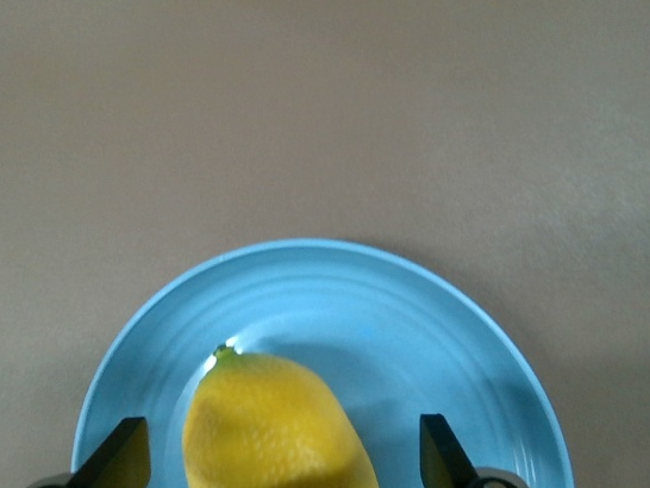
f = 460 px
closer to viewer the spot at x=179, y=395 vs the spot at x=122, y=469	spot at x=122, y=469
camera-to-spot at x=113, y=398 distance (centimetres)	19.0
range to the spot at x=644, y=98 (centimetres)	18.8
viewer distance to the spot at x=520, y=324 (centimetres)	18.7
